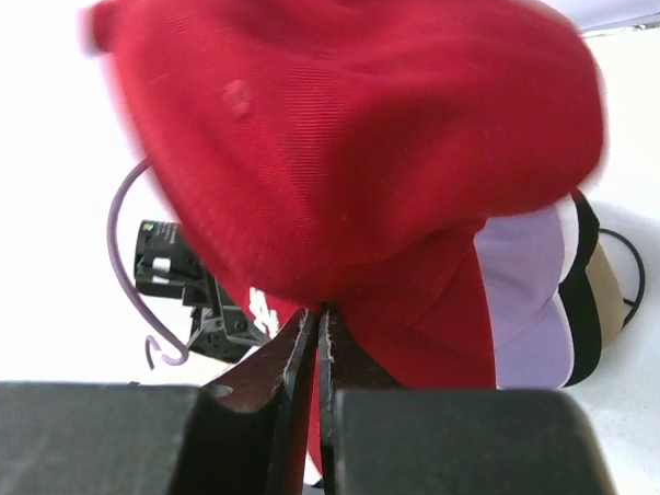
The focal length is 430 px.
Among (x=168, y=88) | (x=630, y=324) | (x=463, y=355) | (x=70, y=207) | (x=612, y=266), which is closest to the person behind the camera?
(x=168, y=88)

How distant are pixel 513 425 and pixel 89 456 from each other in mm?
31

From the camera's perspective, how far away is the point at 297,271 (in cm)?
11.3

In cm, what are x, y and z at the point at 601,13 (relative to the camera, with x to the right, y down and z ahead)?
(38.4, -33.0, 60.1)

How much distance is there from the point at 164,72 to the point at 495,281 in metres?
0.33

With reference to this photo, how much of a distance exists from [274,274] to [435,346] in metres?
0.07

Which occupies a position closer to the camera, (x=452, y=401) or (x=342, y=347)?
(x=452, y=401)

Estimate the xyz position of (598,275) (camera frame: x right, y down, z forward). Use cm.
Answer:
(26.2, 2.7, 41.0)

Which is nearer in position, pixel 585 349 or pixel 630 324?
pixel 585 349

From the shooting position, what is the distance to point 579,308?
408 mm

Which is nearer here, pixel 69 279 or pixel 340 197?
pixel 340 197

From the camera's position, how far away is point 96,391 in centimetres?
3.3

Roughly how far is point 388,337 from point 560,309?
12.75 inches

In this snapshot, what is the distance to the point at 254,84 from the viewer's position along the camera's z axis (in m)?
0.10

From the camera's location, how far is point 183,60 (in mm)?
115

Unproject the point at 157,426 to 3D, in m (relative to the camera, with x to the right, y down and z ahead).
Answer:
(-0.015, 0.016, 0.037)

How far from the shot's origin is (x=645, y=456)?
0.03m

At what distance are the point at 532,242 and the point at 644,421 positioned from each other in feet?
0.77

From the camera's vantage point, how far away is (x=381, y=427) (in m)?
0.04

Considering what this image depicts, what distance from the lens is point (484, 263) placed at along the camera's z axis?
0.37 metres

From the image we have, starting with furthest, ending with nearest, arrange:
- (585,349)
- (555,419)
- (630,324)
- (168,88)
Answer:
(630,324) → (585,349) → (168,88) → (555,419)

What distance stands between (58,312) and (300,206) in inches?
35.74

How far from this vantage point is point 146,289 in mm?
408
